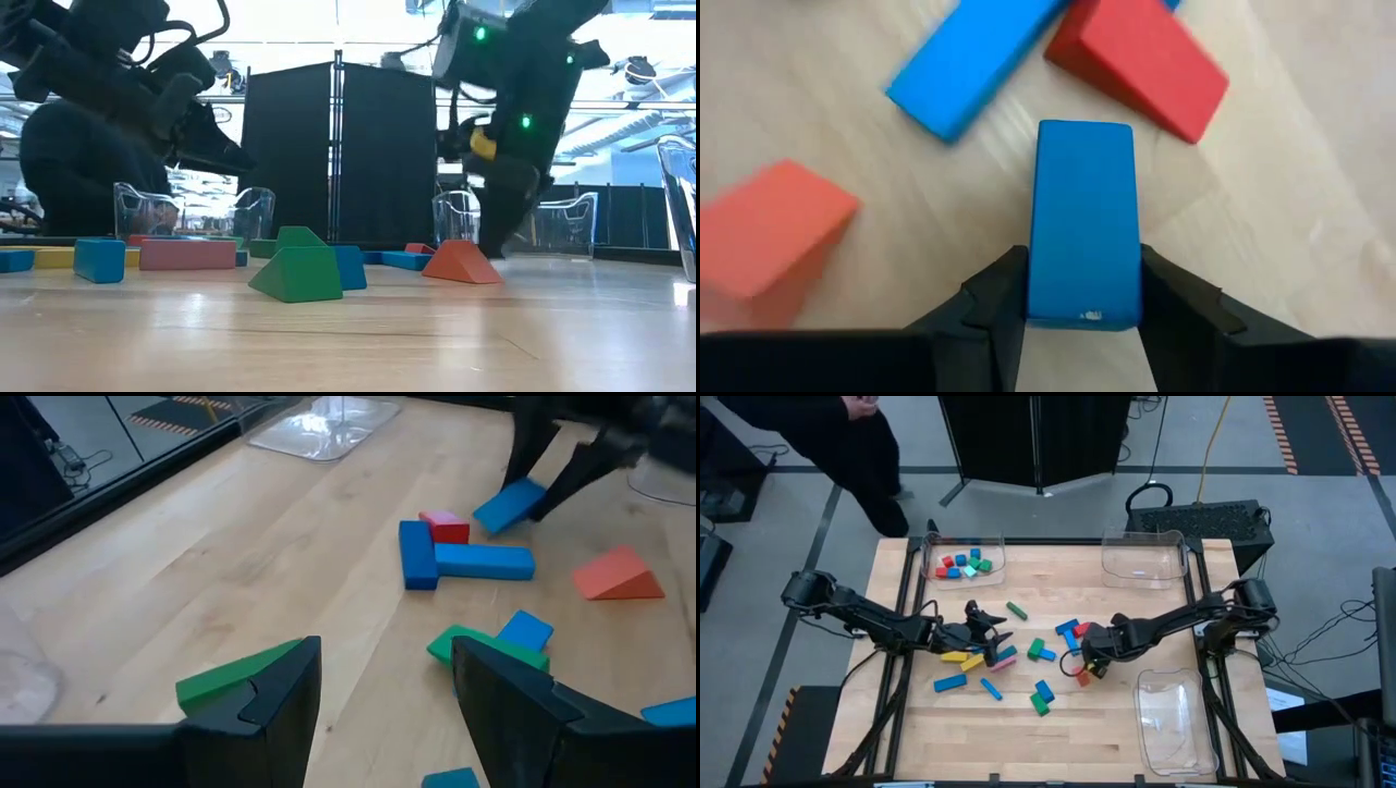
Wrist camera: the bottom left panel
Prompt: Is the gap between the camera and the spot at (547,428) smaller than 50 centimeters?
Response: yes

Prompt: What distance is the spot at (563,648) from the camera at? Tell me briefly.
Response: Maybe 23.2 centimeters.

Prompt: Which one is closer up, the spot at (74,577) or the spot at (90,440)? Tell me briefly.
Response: The spot at (74,577), I think.

